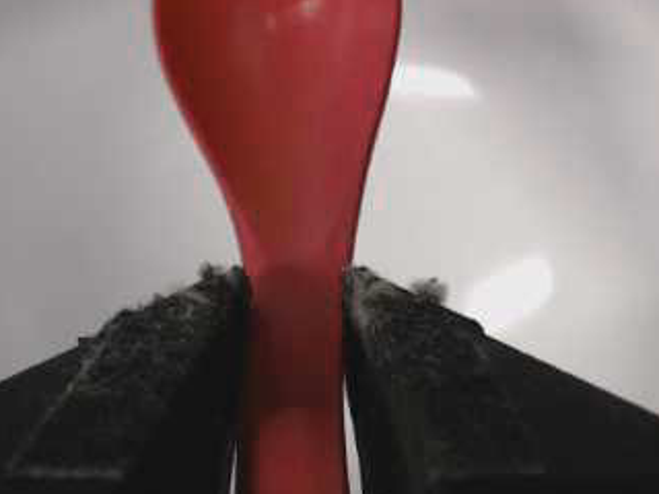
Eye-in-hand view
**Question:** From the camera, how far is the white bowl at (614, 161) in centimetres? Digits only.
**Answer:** 25.1

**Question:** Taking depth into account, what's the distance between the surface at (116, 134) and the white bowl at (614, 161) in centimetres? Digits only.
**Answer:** 9.4

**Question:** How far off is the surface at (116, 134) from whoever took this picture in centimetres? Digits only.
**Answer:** 25.6

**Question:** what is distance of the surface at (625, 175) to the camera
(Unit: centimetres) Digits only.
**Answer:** 24.9

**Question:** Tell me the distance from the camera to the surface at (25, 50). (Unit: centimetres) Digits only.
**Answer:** 24.5

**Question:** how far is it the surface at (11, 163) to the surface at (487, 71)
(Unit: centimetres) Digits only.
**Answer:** 9.3

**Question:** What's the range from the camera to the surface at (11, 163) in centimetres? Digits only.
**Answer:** 24.5

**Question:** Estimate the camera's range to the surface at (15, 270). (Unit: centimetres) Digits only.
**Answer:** 24.3

